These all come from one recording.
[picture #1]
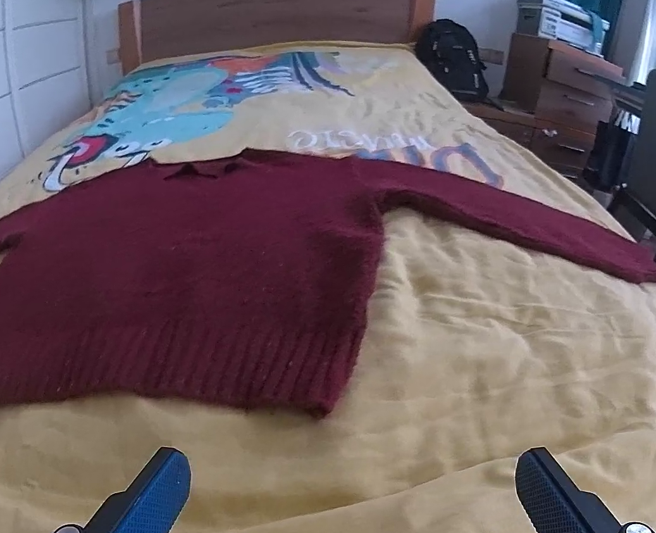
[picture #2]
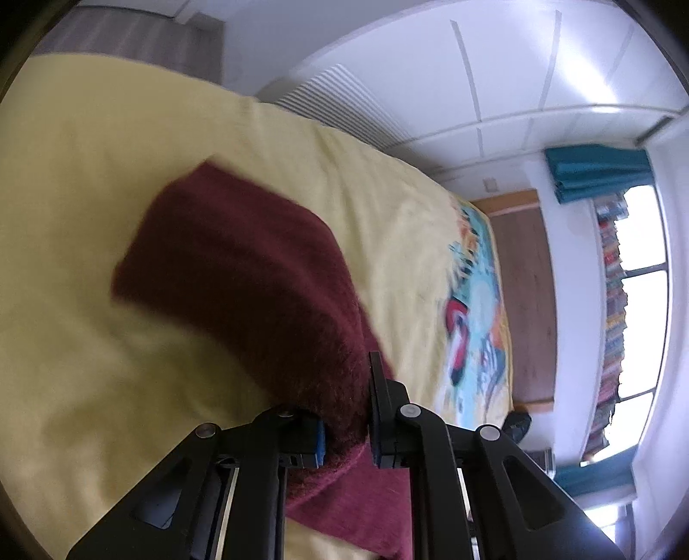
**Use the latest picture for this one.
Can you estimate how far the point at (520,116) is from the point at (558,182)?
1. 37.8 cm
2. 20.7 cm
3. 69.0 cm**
3

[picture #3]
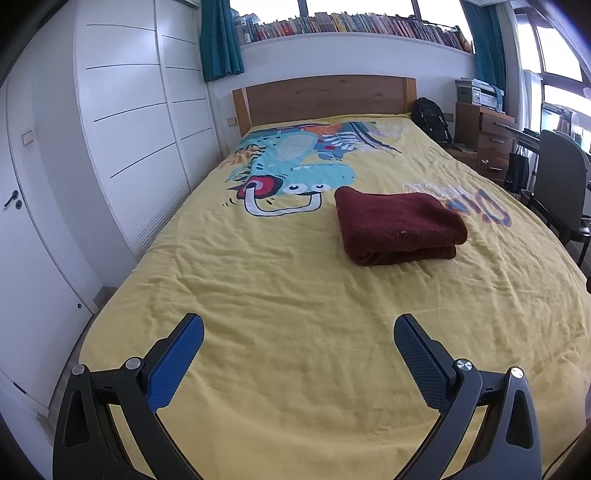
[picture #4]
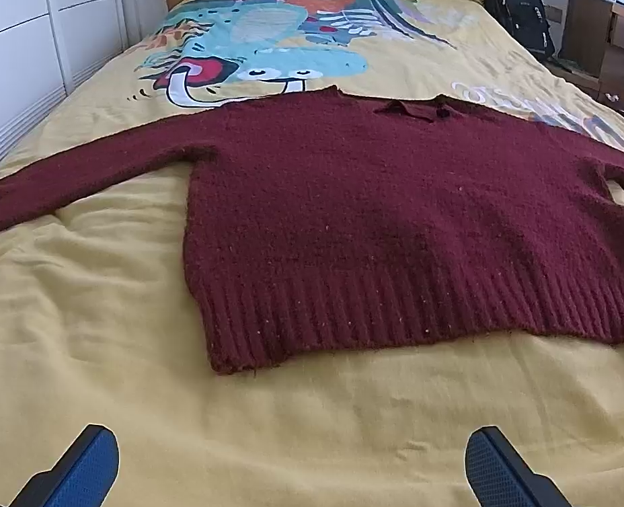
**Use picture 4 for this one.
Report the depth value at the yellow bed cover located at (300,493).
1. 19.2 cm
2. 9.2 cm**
1

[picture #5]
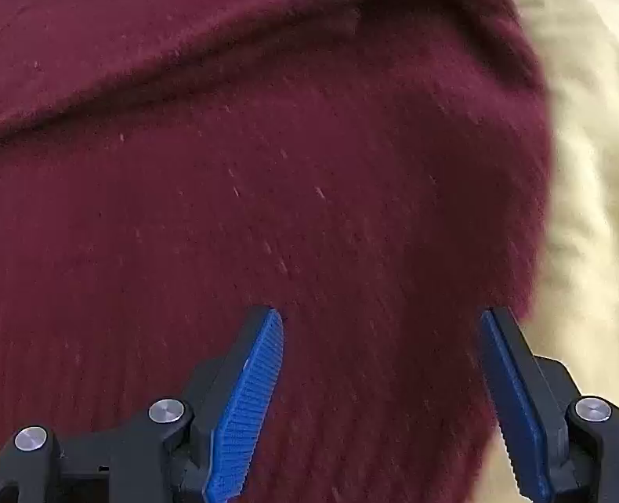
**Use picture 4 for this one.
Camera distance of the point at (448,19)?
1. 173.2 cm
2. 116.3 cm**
2

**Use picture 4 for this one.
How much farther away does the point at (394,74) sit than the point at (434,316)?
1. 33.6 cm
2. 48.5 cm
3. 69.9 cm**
1

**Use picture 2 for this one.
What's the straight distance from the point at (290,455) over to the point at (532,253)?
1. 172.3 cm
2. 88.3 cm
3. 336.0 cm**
1

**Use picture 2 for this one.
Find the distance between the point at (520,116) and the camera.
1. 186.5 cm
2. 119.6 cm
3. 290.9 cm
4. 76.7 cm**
4

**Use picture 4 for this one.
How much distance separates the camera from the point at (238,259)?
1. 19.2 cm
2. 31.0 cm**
2

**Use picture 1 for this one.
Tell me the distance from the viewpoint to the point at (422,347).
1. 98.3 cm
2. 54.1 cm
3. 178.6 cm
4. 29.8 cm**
4

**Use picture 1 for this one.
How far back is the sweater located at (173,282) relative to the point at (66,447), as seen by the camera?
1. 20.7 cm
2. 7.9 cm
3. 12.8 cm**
3

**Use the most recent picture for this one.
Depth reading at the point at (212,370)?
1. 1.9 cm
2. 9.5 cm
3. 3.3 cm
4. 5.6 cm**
2

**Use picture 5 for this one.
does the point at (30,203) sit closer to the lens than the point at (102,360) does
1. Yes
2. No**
2

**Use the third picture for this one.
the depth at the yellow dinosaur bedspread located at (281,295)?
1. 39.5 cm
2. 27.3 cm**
1

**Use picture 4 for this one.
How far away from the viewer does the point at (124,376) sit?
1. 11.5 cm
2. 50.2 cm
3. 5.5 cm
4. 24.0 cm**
4

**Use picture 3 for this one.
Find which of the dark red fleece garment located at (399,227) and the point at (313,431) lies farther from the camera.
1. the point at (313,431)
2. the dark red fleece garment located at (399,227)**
2

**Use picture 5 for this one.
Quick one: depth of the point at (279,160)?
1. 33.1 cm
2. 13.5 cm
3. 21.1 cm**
3

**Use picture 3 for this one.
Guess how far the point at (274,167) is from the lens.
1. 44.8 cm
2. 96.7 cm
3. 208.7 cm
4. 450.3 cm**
2

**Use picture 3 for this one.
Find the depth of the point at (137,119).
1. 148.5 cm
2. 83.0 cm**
2

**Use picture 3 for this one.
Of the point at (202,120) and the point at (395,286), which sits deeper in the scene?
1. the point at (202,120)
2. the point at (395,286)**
1

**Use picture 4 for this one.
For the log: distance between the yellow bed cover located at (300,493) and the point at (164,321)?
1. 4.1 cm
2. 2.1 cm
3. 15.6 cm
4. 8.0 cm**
3

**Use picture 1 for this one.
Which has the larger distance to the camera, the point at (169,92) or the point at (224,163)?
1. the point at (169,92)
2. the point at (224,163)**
1

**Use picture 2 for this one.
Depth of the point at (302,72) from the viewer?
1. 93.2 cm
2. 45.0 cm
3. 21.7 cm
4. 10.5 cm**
2

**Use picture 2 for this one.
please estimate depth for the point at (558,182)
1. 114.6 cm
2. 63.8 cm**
1

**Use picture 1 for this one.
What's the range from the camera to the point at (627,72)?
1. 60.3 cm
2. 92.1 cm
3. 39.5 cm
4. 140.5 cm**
4

